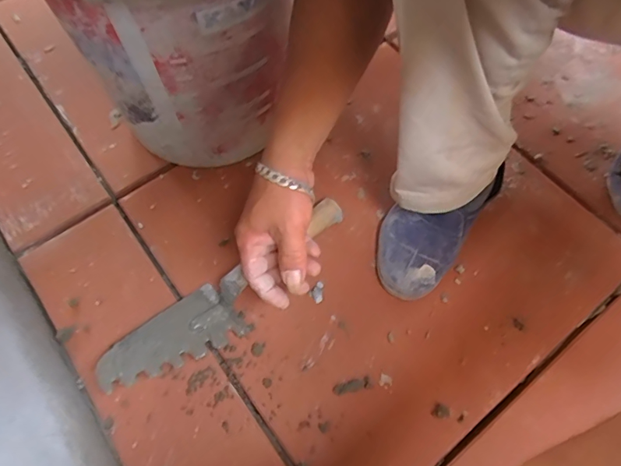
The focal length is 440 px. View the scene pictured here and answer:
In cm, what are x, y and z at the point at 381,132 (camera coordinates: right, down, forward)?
(10.9, -15.5, 67.7)

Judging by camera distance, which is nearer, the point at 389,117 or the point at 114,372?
the point at 114,372

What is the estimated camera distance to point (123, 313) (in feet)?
1.76

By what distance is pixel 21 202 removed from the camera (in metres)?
0.60

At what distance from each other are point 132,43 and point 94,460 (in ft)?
1.32

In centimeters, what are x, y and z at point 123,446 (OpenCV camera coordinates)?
(-19.9, 22.7, 46.8)

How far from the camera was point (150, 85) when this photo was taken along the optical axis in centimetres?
47.8

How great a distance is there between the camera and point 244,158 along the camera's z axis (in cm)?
63.2

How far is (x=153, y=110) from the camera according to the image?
52.0cm

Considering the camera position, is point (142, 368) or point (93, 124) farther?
point (93, 124)

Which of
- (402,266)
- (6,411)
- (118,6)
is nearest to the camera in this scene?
(6,411)

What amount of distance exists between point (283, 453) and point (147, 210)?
1.163 feet

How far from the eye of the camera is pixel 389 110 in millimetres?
693

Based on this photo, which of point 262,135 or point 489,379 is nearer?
point 489,379

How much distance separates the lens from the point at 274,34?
48.8cm

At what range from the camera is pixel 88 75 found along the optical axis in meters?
0.74

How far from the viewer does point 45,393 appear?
42.1cm

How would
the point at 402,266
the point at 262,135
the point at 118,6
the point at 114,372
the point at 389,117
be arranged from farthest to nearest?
1. the point at 389,117
2. the point at 262,135
3. the point at 402,266
4. the point at 114,372
5. the point at 118,6

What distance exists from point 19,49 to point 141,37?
488mm

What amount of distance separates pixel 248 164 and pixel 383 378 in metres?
0.34

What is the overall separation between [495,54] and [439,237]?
0.823ft

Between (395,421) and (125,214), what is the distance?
0.43m

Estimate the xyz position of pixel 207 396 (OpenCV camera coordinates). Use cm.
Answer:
(-11.5, 18.2, 49.2)
